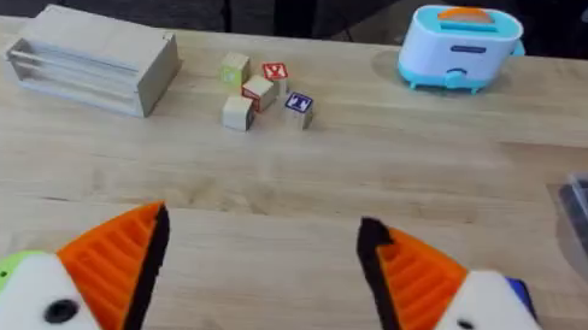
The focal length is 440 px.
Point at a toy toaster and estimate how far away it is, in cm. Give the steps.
Location: (462, 39)
Edge pixels: (459, 87), (464, 8)
Size in pixels = sqrt((464 - 459)**2 + (87 - 8)**2) = 79 px
True size ~ 9.7 cm
Distance from the camera = focal length * true size / size in pixels = 440 * 9.7 / 79 = 54.0 cm
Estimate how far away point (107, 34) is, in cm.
56.9
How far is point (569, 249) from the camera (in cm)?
47.5
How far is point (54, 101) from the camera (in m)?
0.568
